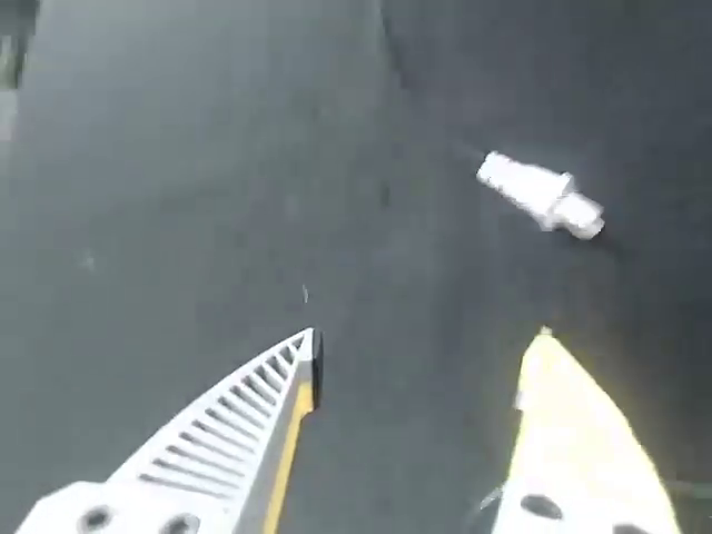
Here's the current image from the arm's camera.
Q1. Given the spot at column 586, row 197 and the spot at column 256, row 310, return the one farther from the camera.
A1. The spot at column 256, row 310.

Q2. Given the spot at column 375, row 406 and the spot at column 564, row 343, return the one farther from the camera.
A2. The spot at column 375, row 406.

Q3. Given the spot at column 473, row 352 and the spot at column 188, row 53, return the one farther from the camera.
A3. The spot at column 188, row 53.

